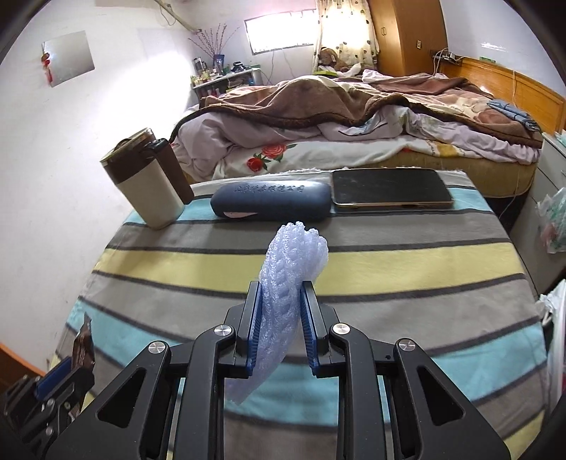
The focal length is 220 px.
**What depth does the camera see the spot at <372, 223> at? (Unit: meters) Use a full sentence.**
In camera coordinates, the spot at <372, 223> has a depth of 0.212m.

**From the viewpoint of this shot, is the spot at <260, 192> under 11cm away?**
nope

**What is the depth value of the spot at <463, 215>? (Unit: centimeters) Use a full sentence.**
The camera is separated from the spot at <463, 215> by 18.5cm.

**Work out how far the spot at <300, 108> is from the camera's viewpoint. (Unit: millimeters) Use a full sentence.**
The depth of the spot at <300, 108> is 648mm.

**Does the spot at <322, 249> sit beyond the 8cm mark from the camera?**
yep

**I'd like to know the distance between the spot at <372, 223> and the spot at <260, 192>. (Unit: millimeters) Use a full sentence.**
Going straight from the spot at <372, 223> to the spot at <260, 192> covers 129mm.

